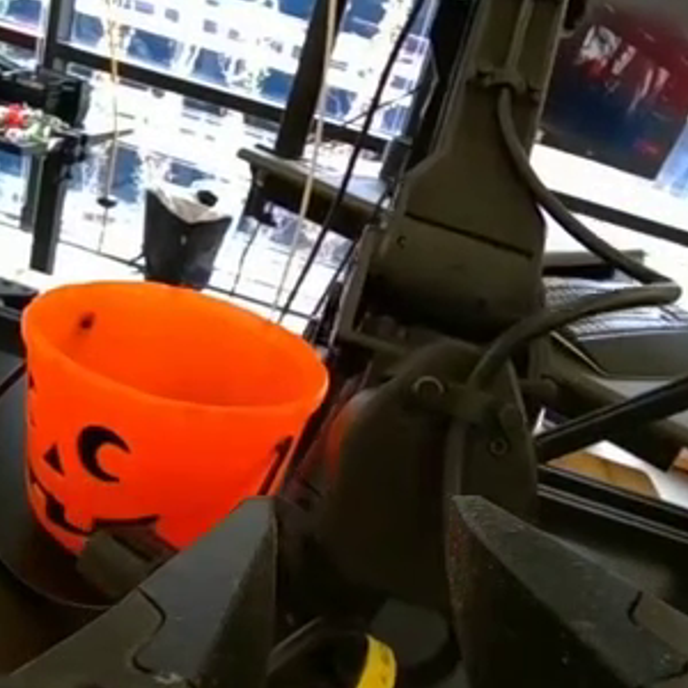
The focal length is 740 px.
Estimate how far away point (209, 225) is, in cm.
311.9
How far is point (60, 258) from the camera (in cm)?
321.4
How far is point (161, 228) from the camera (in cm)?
319.4
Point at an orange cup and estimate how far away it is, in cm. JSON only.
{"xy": [170, 358], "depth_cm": 51.0}
